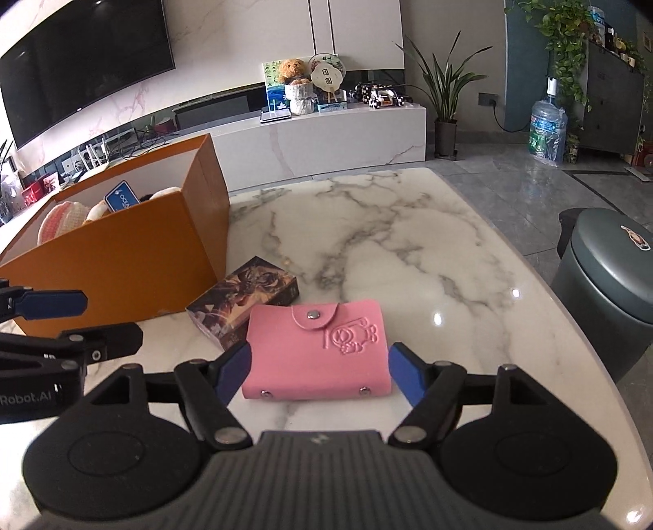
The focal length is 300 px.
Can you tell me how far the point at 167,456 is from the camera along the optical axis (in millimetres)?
46

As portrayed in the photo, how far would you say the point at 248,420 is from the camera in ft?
0.62

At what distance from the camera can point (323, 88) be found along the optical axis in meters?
1.30

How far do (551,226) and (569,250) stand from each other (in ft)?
2.77

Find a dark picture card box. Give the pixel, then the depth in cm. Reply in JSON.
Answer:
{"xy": [245, 304], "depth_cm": 24.2}

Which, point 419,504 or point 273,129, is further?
point 273,129

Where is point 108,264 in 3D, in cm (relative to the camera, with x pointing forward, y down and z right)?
(22.3, -0.9, -18.8)

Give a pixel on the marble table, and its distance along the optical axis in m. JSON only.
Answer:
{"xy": [408, 253], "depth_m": 0.307}

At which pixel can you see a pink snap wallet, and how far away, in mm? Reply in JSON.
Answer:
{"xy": [320, 351], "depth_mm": 206}

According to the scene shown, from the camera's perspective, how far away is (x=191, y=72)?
1.21 metres

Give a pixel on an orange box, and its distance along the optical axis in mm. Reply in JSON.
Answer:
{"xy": [122, 261], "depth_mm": 226}

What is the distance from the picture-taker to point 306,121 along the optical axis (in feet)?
4.20

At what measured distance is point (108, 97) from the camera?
115.6cm

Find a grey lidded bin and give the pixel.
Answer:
(608,281)

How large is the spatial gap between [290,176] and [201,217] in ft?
4.17

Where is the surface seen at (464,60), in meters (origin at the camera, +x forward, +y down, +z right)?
(1.345, -1.289, 0.861)

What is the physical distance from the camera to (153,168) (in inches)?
14.43

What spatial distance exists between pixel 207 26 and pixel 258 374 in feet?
5.41

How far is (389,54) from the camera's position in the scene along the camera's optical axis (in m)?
1.31

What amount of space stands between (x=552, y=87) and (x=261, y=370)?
2.18 meters

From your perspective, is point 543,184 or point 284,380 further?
point 543,184

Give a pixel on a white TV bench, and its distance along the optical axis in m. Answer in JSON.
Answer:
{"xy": [327, 135], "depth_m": 1.340}

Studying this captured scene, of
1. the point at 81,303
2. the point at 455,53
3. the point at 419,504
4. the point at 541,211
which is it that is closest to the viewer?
the point at 419,504
